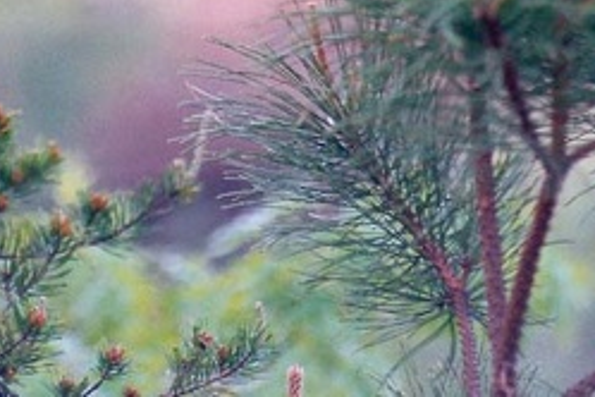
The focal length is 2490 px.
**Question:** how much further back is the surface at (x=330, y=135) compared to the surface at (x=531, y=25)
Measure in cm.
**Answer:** 21 centimetres

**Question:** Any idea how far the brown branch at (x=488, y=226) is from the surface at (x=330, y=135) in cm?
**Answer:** 14 centimetres

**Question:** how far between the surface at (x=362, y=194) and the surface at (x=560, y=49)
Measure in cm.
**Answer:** 23 centimetres

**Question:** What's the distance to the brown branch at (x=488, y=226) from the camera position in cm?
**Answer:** 143 centimetres

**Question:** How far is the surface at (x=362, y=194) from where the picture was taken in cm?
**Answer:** 153 centimetres

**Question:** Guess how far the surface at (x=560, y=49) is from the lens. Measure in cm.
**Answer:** 134 centimetres

